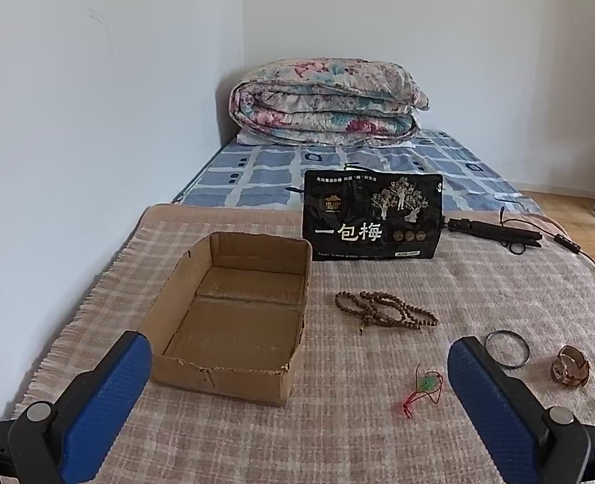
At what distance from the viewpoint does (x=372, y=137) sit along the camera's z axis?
4.279 ft

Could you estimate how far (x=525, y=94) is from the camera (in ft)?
5.171

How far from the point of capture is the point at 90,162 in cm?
51.1

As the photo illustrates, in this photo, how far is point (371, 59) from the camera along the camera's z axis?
157.0 cm

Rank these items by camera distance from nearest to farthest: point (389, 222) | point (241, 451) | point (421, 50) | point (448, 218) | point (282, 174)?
1. point (241, 451)
2. point (389, 222)
3. point (448, 218)
4. point (282, 174)
5. point (421, 50)

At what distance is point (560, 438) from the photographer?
0.185 ft

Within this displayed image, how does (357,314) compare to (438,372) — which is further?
(357,314)

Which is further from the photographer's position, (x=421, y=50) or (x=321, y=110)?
(x=421, y=50)

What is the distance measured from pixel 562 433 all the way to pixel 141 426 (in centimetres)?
37.5

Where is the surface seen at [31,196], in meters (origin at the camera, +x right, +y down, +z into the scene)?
(-0.350, -0.058, 0.374)

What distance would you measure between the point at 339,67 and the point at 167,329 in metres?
1.117

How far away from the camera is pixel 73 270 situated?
1.571 ft

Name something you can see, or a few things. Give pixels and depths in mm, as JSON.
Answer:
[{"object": "open cardboard box", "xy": [230, 321], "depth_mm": 461}, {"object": "checked blanket", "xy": [294, 479], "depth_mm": 279}, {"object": "green pendant", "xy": [424, 388], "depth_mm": 367}]

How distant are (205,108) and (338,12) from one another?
35.68 inches

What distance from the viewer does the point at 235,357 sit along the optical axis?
405 millimetres

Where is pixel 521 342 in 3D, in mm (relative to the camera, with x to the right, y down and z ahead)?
(309, 140, 412)

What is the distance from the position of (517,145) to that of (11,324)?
2.237 meters

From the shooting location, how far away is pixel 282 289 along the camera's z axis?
52.7 cm
